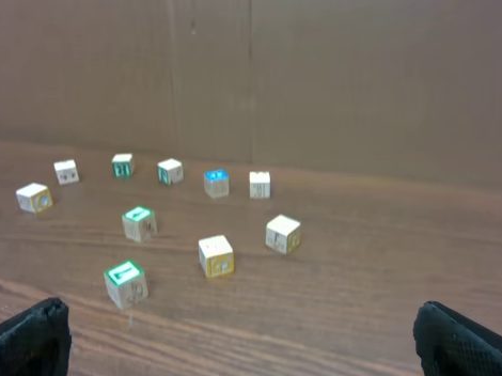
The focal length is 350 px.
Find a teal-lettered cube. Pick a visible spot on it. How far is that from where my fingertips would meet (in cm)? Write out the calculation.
Where the fingertips would meet: pixel (249, 318), depth ~ 9.5 cm
Teal-lettered cube: pixel (123, 277), depth ~ 32.8 cm
Forward = object depth - fingertip depth = 32.8 - 9.5 = 23.3 cm
Right of the fingertips ~ -12.0 cm
Down from the fingertips ~ 4.7 cm
Total distance = sqrt(forward**2 + right**2 + down**2) = sqrt(23.3**2 + (-12.0)**2 + 4.7**2) = 26.6 cm
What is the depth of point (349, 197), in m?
0.531
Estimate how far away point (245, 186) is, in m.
0.567
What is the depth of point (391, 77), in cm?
52.4
